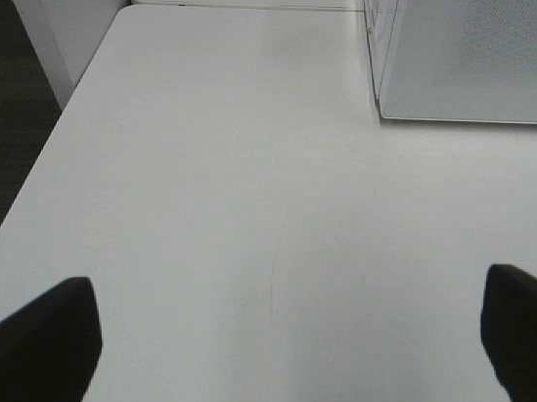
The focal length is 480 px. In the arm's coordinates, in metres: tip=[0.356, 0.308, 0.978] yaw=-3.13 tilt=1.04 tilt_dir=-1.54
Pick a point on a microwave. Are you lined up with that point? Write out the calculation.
Microwave: pixel (494, 50)
Going straight down, the gripper lands: below the image
Error right in the image ≈ 0.194 m
Error up in the image ≈ 0.323 m
Image right, in the arm's axes = (cos(yaw), sin(yaw)) = (cos(-3.13), sin(-3.13)) = (-1.000, -0.012)
Image up, in the arm's axes = (-sin(yaw), cos(yaw)) = (0.012, -1.000)
Move = error right × image right + error up × image up = 0.194 × (-1.000, -0.012) + 0.323 × (0.012, -1.000) = (-0.190, -0.325) m
Goal = tip + move = (0.356, 0.308) + (-0.190, -0.325) = (0.166, -0.017) m
Length of the move = √((-0.190)² + (-0.325)²) = 0.376 m
Lined up (within 0.02 m)? 0.376 ≥ 0.02, so no
